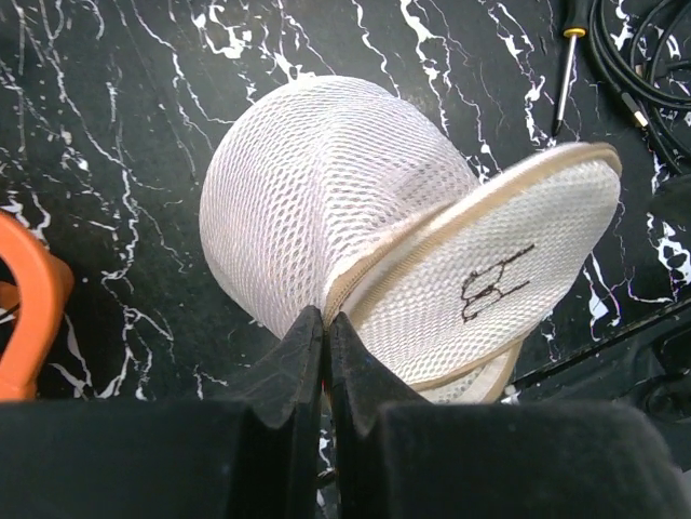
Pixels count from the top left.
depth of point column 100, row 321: 0.331 metres
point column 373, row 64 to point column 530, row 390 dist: 0.279 metres
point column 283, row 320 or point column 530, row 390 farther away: point column 530, row 390
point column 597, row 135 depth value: 0.365 metres
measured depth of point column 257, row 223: 0.199 metres
